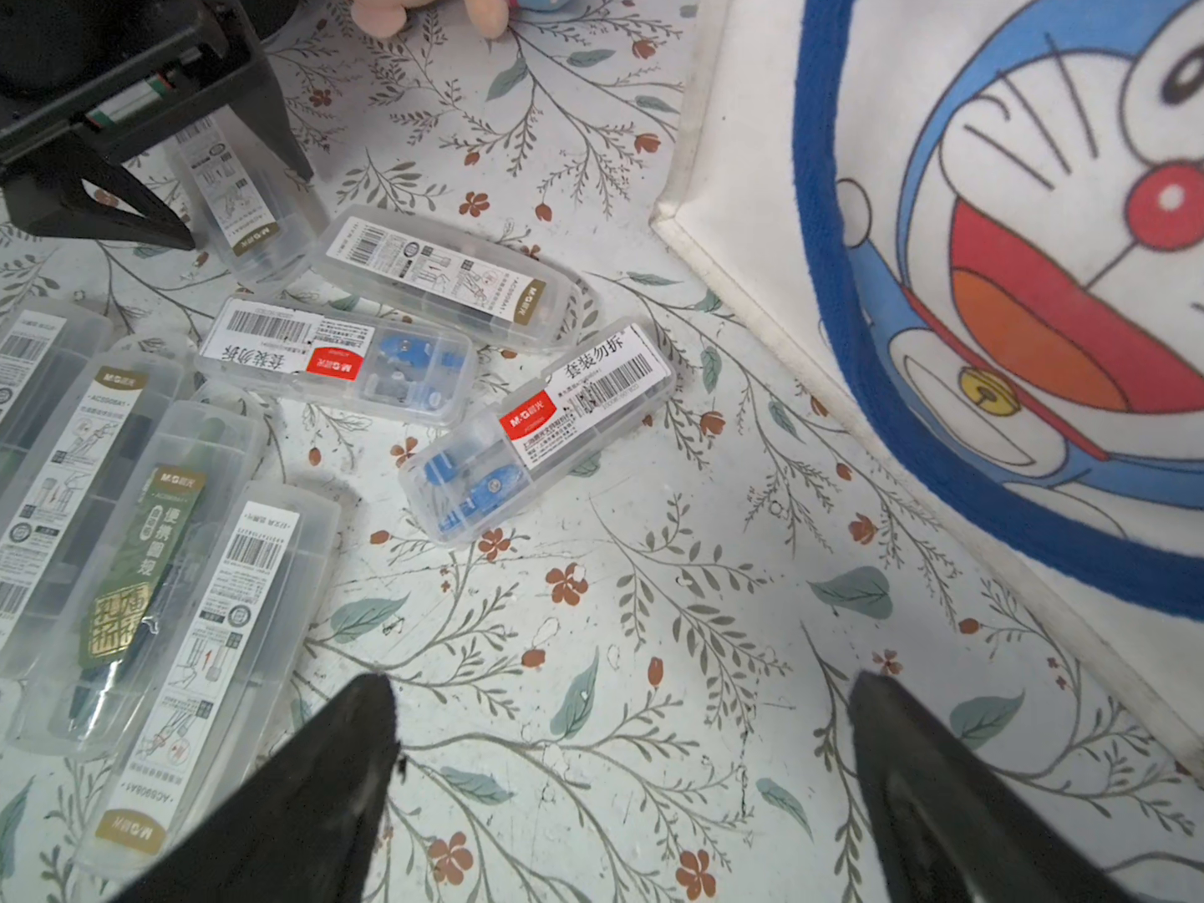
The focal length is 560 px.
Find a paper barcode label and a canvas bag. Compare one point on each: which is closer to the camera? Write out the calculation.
Paper barcode label: at (165, 754), depth ≈ 20.1 cm
Canvas bag: at (1051, 190), depth ≈ 14.0 cm
Compare the depths: 14.0 < 20.1
Closer: canvas bag
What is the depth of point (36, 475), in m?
0.241
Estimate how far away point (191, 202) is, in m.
0.318
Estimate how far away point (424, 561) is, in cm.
24.6
